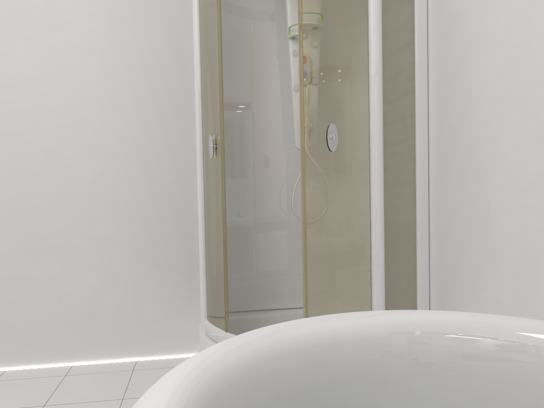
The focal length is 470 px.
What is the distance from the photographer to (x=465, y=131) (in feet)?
5.29

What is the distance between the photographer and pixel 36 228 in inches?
97.8

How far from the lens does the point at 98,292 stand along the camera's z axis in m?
2.54

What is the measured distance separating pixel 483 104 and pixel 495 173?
23 centimetres

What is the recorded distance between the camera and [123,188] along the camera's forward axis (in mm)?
2543

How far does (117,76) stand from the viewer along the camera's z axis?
2.52 m

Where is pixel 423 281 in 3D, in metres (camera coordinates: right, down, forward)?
(0.60, 0.31, 1.88)

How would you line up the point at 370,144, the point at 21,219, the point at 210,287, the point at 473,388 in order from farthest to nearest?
the point at 21,219 > the point at 210,287 > the point at 370,144 > the point at 473,388

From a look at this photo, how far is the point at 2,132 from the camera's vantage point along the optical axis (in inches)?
96.1

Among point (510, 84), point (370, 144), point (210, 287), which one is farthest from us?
point (210, 287)

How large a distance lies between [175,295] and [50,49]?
4.80ft

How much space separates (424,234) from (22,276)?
2.03 meters

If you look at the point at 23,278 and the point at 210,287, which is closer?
the point at 210,287

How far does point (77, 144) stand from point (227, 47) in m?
0.96

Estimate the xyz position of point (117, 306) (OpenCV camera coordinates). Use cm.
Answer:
(-84, 56, 256)

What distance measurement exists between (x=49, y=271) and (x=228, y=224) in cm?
97

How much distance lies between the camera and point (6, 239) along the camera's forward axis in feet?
8.08

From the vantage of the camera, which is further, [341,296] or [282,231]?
[282,231]

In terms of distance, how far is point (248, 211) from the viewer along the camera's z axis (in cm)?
263

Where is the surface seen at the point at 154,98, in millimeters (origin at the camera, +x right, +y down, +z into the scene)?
(-634, -574, 2549)

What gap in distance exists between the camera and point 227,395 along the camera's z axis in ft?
2.53

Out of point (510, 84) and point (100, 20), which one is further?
point (100, 20)

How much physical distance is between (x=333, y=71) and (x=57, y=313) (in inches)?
74.7
